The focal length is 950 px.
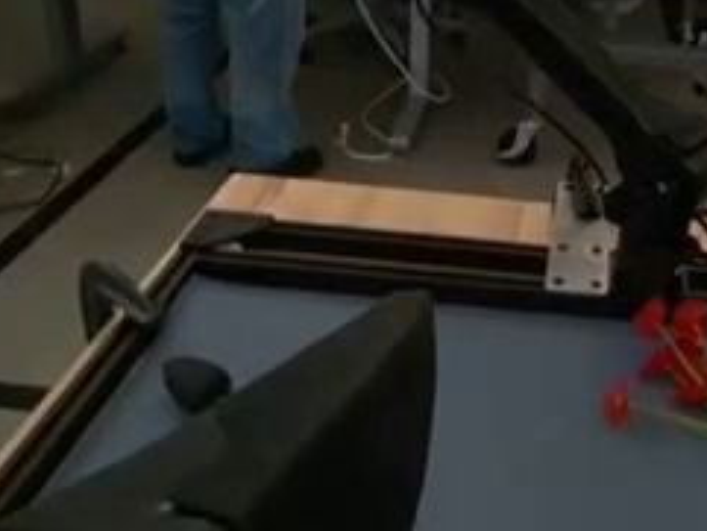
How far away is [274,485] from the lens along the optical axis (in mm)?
67

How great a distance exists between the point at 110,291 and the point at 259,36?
177.2 centimetres

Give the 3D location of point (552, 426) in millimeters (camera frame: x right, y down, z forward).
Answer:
(137, 111, 650)

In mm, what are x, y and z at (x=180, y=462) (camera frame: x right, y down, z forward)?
(-11, 13, 72)

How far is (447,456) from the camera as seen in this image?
2.075ft

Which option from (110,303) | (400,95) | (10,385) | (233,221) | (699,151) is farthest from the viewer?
(400,95)

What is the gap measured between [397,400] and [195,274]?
74.5 cm

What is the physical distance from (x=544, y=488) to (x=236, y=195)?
452 mm

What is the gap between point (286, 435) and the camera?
0.244ft

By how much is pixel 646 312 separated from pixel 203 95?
2.19 meters

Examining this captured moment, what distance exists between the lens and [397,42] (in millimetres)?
3479

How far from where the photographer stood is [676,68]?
3070 mm

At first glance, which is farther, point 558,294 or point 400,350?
point 558,294

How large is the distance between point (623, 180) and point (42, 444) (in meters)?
0.43

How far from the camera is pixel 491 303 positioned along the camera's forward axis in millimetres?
776

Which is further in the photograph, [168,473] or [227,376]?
[227,376]

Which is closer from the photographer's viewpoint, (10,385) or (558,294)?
(558,294)

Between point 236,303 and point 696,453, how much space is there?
37.3 cm

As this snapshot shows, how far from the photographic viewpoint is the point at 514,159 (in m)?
2.86

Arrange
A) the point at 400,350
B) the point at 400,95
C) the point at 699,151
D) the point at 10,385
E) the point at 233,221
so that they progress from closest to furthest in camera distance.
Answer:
the point at 400,350 → the point at 699,151 → the point at 233,221 → the point at 10,385 → the point at 400,95

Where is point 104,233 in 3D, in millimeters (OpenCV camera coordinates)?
(-610, -90, 2643)

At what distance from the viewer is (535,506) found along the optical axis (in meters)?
0.59

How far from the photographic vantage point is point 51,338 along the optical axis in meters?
2.27
